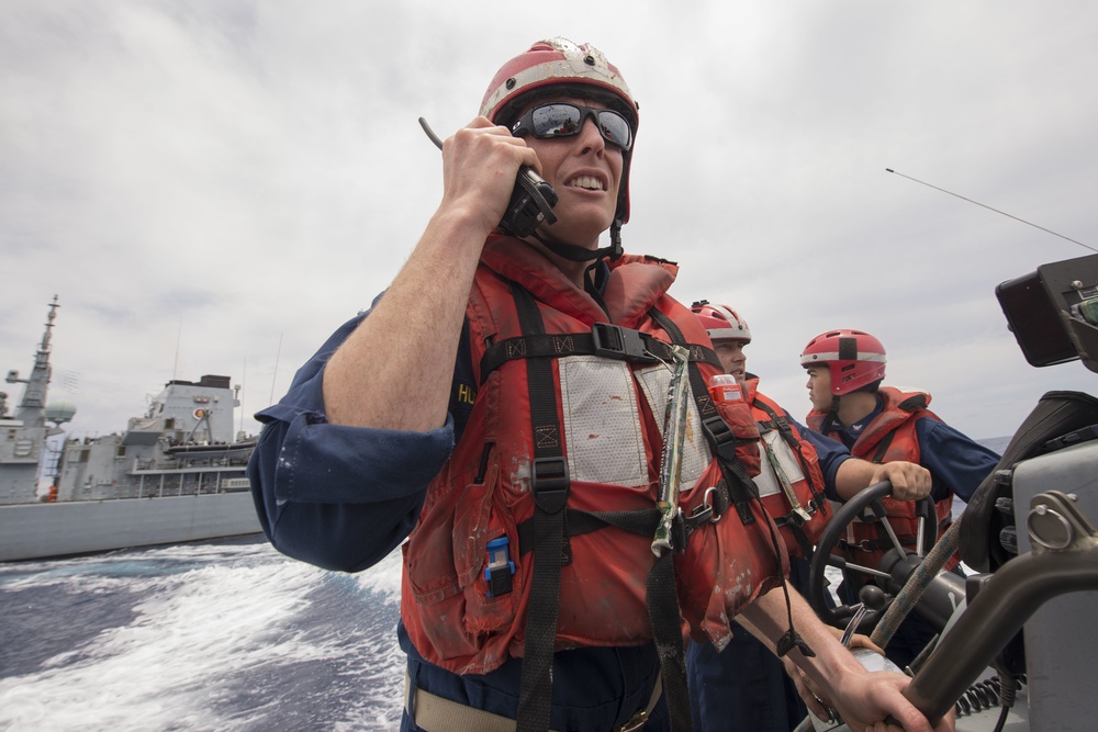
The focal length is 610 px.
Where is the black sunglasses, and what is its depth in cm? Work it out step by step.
Location: (573, 123)
Edge pixels: (518, 119), (631, 127)
Size in the image = sqrt((631 - 518)**2 + (127 - 119)**2) = 113 px
Physical size ~ 14.5 cm
Distance from the camera = focal length * physical size / size in the image = 610 * 14.5 / 113 = 78.3 cm
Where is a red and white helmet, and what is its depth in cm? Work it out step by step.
Location: (561, 80)
Edge pixels: (506, 63), (636, 126)
Size in the image = sqrt((636 - 506)**2 + (126 - 63)**2) = 144 px
Physical size ~ 19.4 cm
Distance from the camera = focal length * physical size / size in the image = 610 * 19.4 / 144 = 82.2 cm
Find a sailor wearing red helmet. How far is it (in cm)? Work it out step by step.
Location: (883, 443)
Edge pixels: (853, 331), (929, 641)
Size in the image = sqrt((929 - 853)**2 + (641 - 331)**2) = 319 px
Physical size ~ 90.7 cm
Distance from the camera = focal length * physical size / size in the image = 610 * 90.7 / 319 = 173.4 cm
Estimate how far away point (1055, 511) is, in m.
0.382
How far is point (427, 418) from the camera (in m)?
0.493
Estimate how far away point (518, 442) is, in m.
0.601
